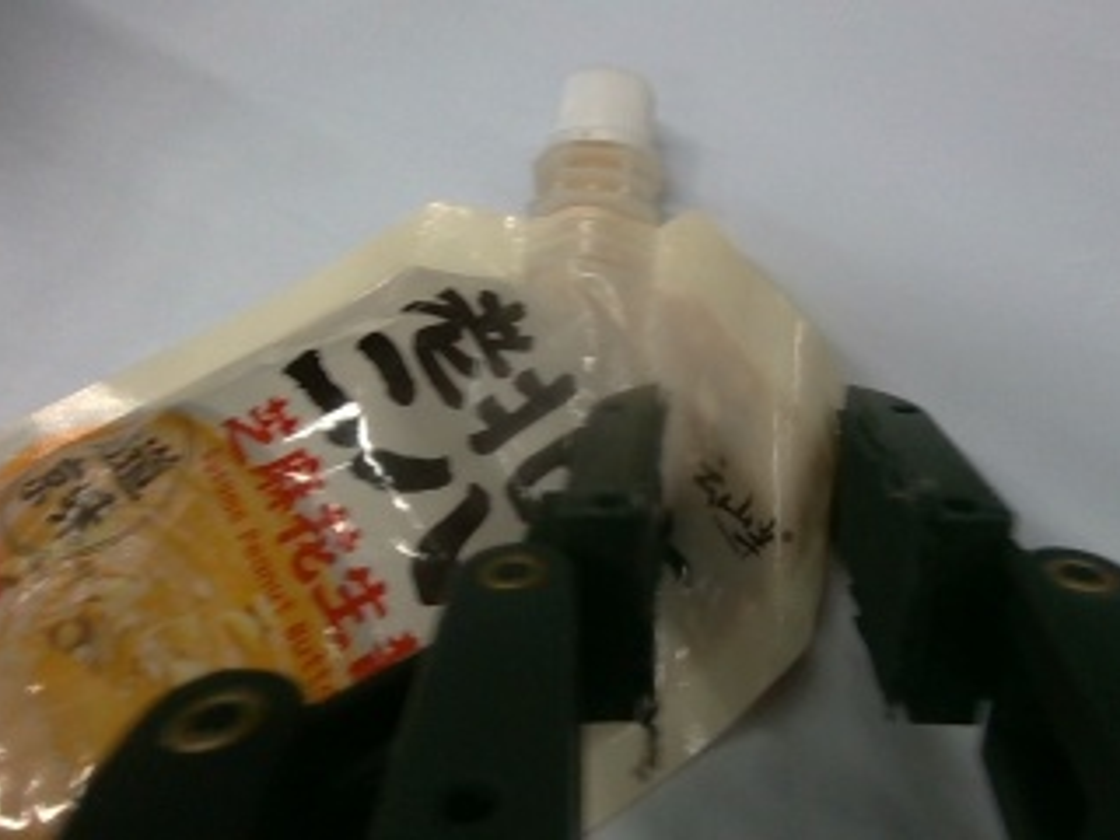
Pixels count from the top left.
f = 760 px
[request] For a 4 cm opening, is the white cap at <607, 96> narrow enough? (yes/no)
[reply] Yes
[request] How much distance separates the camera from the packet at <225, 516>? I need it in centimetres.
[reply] It's 9.7 cm away.
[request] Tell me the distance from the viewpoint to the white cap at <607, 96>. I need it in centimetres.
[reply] Maybe 12.6 cm.
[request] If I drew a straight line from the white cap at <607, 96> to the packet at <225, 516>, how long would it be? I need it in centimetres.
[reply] It's about 8.6 cm.
